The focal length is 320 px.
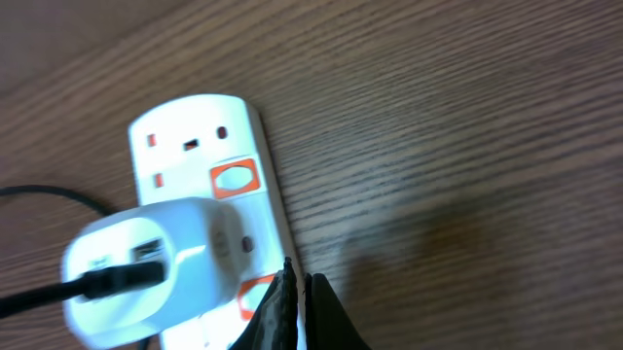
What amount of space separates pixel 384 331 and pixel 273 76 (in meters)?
0.143

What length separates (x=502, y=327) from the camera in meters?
0.130

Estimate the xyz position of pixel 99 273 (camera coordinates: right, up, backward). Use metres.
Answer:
(-0.062, -0.030, -0.092)

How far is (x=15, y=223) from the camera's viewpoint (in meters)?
0.216

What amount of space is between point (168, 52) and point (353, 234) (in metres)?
0.164

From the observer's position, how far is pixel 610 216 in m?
0.127

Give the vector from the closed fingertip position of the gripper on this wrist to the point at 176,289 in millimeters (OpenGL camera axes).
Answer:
(-45, -5, -12)

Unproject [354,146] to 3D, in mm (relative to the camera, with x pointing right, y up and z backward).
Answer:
(23, 14, -160)

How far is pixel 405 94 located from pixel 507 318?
109 millimetres

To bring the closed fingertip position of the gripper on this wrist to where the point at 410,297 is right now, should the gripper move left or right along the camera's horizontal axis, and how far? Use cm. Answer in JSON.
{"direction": "right", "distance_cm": 4.6}

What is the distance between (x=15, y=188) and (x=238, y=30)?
7.23 inches

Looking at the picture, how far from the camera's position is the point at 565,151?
0.442ft

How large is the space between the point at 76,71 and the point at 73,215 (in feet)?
0.339

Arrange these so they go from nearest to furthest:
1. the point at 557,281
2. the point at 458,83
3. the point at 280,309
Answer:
the point at 280,309 < the point at 557,281 < the point at 458,83

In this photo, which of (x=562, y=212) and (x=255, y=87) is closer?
(x=562, y=212)

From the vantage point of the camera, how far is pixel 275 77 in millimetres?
178

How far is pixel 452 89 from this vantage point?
15.2 centimetres

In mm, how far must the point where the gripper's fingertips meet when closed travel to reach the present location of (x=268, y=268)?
47

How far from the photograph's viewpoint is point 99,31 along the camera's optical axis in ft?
0.728

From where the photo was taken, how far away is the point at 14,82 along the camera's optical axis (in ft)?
0.780

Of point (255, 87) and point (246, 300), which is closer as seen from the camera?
point (246, 300)

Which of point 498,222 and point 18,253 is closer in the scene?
point 498,222

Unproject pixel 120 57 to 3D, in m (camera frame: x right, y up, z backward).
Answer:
(-0.129, 0.079, -0.214)

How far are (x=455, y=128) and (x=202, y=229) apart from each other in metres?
0.120

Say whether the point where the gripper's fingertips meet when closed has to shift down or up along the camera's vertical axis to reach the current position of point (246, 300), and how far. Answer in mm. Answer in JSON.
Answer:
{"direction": "down", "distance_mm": 20}

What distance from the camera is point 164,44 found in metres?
0.206

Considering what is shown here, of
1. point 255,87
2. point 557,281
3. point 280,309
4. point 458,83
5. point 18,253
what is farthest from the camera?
point 18,253
